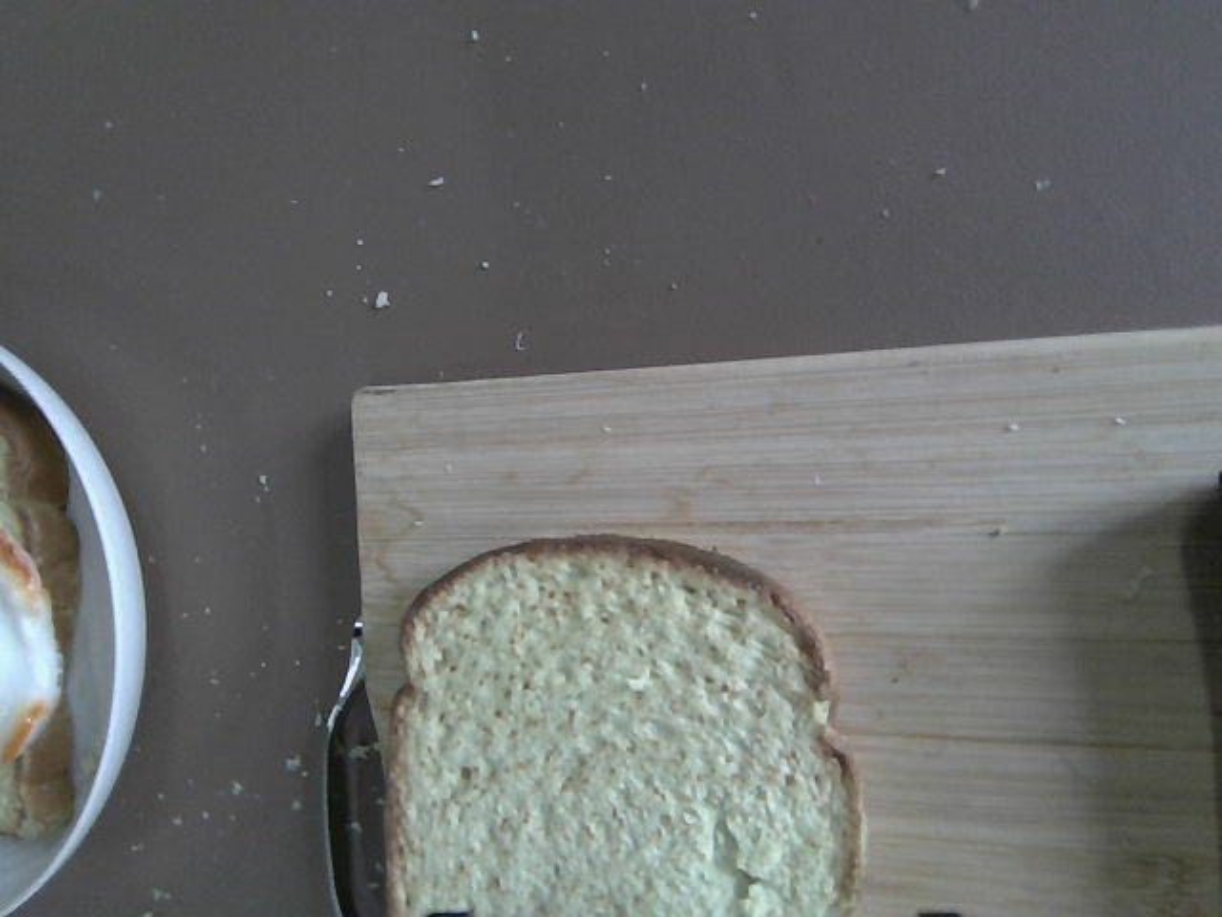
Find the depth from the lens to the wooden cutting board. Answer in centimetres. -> About 19.4 centimetres.
